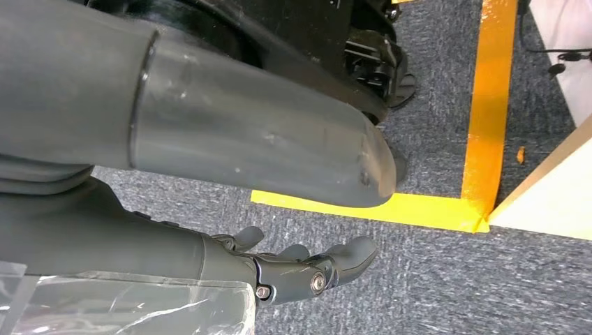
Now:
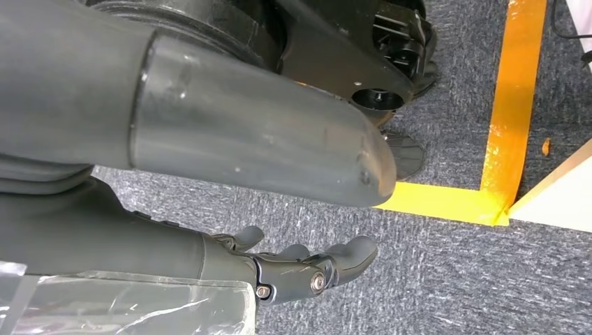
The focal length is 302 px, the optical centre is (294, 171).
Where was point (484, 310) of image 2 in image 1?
[469, 315]
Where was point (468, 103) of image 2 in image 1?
[446, 114]
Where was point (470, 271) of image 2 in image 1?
[454, 277]
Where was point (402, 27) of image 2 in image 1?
[373, 52]
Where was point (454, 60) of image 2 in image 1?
[432, 72]
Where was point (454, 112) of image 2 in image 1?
[434, 122]
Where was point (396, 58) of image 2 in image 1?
[369, 79]
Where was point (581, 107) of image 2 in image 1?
[552, 117]
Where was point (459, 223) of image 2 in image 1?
[442, 231]
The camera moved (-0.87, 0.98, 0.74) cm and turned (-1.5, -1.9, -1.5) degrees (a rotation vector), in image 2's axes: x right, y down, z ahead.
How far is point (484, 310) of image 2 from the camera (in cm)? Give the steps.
In image 1: (469, 315)
Lens distortion: small
Without the rotation = (469, 315) rotated by (1.5, 1.9, 1.5) degrees = (477, 313)
Parallax in x = 477 - 484 = -7 px, too small to triangulate
Depth by eye ≈ 50.4 cm
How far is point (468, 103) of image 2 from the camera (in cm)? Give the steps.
In image 1: (446, 114)
Lens distortion: small
Without the rotation = (446, 114) rotated by (1.5, 1.9, 1.5) degrees = (461, 109)
Parallax in x = 461 - 468 = -7 px, too small to triangulate
Depth by eye ≈ 58.7 cm
